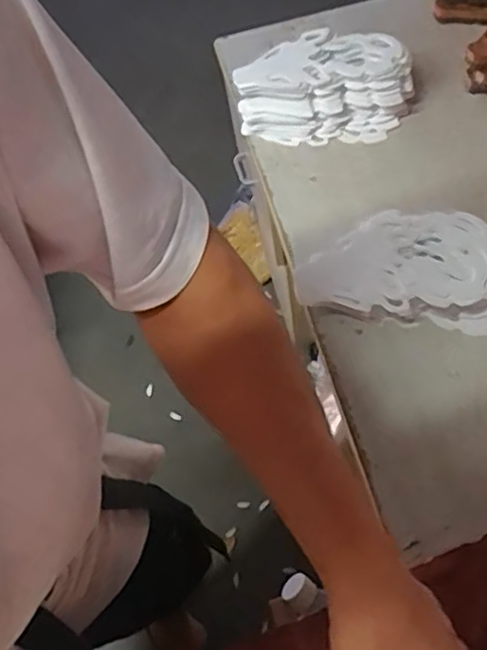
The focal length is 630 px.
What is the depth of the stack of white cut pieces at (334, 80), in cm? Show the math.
Opposite edges: (233, 84), (413, 76)
True size ≈ 25.9 cm
Size in pixels = √((413 - 233)² + (84 - 76)²) = 180 px
Distance = focal length × true size / size in pixels = 630 × 25.9 / 180 = 90.7 cm
